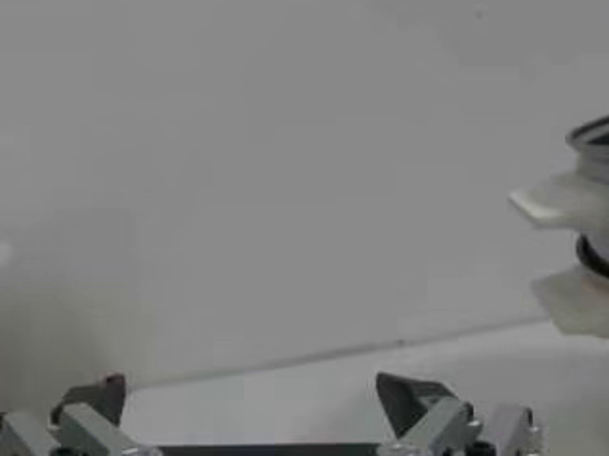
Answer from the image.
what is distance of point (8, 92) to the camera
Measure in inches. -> 26.6
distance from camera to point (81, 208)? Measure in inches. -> 27.3
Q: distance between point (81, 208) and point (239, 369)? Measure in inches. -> 10.1
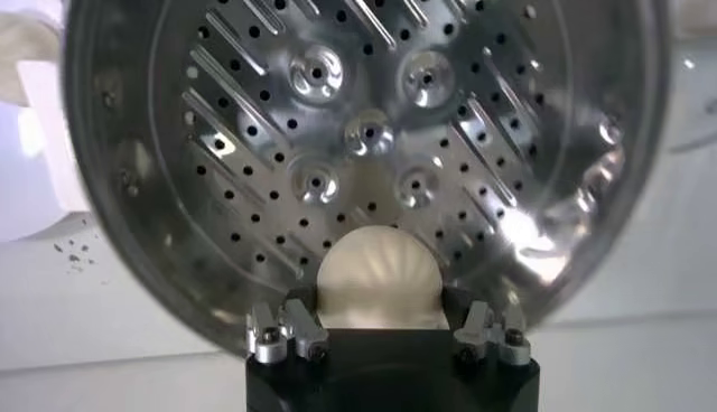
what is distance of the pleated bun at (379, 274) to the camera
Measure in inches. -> 8.8
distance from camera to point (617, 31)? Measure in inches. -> 7.8
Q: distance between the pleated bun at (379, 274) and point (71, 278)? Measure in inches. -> 16.0
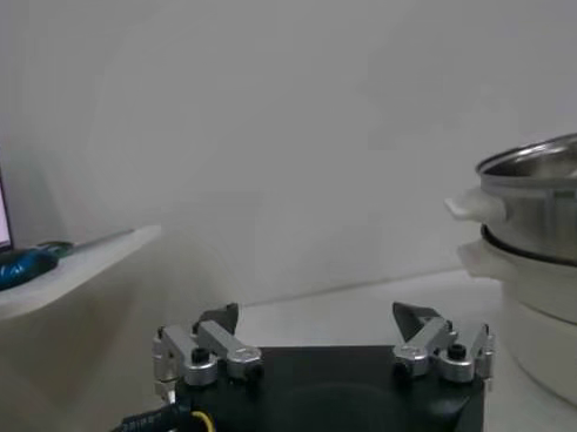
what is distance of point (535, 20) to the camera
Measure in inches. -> 24.3
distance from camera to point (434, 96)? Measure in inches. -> 26.0
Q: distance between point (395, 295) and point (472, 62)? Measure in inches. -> 16.1
